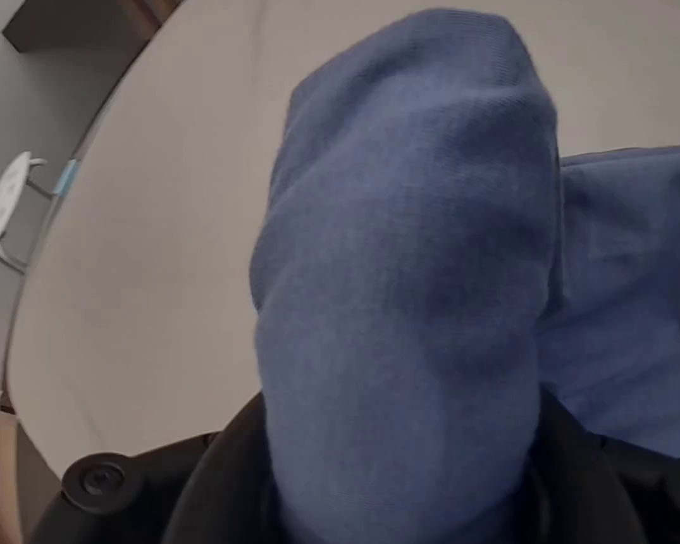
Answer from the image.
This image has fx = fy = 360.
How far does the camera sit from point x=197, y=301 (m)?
approximately 0.216 m

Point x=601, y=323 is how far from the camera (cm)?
approximately 11.9 cm

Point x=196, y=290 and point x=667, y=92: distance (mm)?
approximately 324 mm

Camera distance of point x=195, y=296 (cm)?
approximately 21.8 cm

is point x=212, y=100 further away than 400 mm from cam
no

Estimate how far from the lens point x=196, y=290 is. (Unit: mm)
approximately 219 mm

